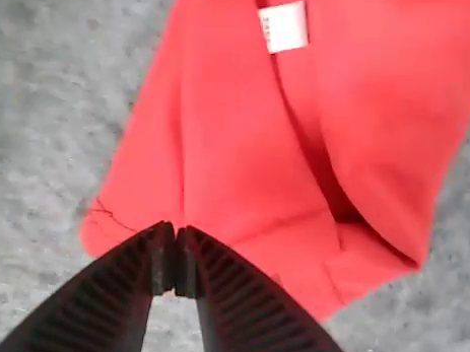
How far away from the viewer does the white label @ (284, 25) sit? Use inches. Roughly 6.7 in.
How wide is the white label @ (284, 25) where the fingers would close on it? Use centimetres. Roughly 1.6 cm.
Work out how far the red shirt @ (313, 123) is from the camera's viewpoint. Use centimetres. Roughly 18.3 cm.
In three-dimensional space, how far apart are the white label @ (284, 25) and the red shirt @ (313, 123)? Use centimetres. Roughly 4.0 cm.
